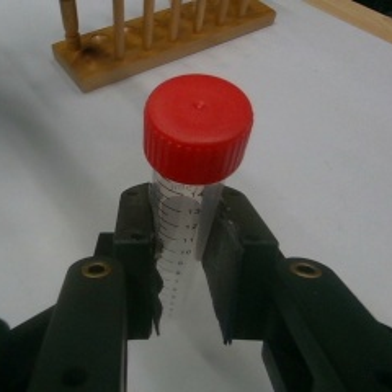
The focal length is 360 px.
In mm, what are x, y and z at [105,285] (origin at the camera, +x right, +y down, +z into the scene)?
(-17, 17, 65)

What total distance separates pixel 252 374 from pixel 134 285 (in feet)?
0.482

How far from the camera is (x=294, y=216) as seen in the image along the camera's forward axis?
0.861 feet

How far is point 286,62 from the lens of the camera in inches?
14.74

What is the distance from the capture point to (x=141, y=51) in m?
0.335

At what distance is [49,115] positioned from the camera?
291 millimetres

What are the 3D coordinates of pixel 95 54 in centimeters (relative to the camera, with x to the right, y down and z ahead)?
(-9.5, -13.3, 32.4)

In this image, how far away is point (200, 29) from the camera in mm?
361

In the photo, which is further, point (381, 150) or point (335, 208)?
point (381, 150)

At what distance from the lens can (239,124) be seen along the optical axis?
0.218 ft

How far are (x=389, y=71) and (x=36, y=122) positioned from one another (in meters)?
0.345

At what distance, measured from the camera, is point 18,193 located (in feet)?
0.787

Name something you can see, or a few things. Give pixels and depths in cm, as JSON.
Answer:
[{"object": "red cap", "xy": [200, 124], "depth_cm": 6.5}]

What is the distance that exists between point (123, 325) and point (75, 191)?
0.680ft

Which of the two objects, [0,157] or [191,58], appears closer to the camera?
[0,157]

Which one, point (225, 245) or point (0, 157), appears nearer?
point (225, 245)

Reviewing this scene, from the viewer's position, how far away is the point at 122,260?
0.075 meters

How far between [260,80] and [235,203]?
28.5cm
